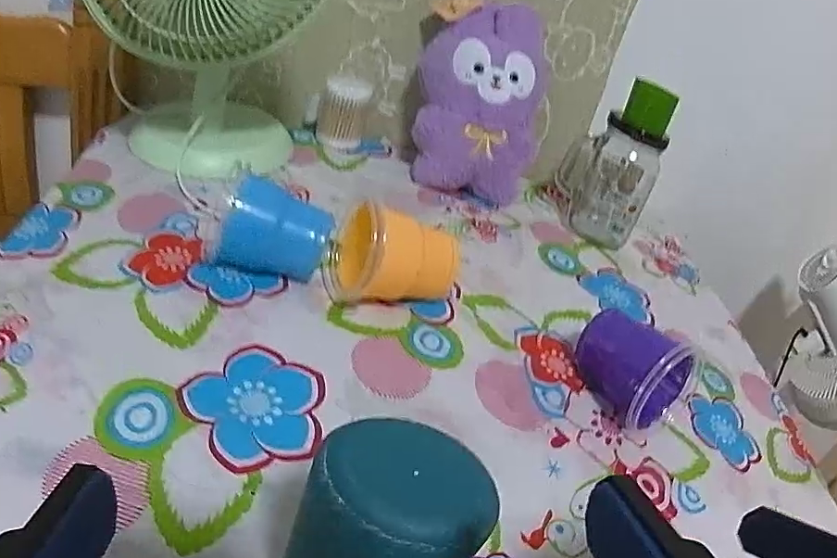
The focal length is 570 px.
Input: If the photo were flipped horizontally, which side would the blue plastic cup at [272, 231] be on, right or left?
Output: Right.
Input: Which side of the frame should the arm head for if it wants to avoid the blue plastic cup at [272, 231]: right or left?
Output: Right.
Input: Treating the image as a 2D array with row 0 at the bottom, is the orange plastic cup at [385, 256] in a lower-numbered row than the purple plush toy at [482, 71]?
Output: Yes.
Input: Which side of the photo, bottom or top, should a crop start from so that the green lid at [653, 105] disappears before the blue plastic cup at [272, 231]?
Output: Top.
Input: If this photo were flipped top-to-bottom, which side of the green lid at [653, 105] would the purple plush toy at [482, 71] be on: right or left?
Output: Left.
